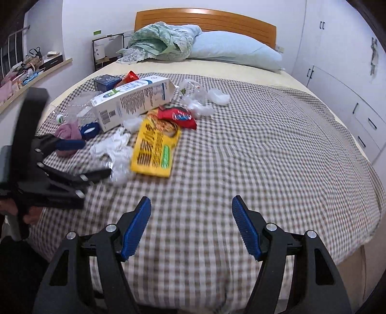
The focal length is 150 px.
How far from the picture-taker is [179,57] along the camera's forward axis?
86.3 cm

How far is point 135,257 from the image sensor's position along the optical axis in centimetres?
14.5

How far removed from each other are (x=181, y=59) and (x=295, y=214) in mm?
1102

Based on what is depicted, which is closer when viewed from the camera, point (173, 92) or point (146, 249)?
point (146, 249)

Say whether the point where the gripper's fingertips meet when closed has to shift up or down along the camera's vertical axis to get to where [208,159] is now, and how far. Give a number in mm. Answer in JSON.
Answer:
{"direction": "up", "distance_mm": 40}

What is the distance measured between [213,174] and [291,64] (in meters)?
2.361

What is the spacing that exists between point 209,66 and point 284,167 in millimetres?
834

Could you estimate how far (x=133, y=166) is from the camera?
0.209 metres

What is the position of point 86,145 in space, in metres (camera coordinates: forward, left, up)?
(0.265, 0.233, 0.034)

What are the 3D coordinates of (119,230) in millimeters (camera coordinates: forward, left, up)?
(68, 40, -38)

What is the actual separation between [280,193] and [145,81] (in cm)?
38.6

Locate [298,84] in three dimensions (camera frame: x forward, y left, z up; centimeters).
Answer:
(87.9, -88.4, 63.5)

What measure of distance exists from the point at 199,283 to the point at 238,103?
0.487 meters

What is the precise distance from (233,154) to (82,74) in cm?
193.5

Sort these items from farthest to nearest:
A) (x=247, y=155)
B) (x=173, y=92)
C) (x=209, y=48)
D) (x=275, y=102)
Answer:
1. (x=209, y=48)
2. (x=275, y=102)
3. (x=173, y=92)
4. (x=247, y=155)

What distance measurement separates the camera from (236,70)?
820mm

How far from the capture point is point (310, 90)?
1.249 metres

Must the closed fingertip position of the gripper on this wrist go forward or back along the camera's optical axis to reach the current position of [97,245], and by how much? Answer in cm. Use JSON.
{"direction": "back", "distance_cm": 7.7}

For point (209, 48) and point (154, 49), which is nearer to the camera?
point (154, 49)

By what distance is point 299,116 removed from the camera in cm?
46.0

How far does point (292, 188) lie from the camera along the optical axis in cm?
23.6

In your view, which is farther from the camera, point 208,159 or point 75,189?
point 208,159

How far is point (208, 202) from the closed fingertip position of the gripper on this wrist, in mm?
83

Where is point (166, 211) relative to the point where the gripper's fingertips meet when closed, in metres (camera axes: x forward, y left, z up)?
(0.061, 0.036, -0.032)

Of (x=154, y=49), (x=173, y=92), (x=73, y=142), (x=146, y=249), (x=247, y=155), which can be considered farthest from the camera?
(x=154, y=49)

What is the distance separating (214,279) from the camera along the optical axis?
135 mm

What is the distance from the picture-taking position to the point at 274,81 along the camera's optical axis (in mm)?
768
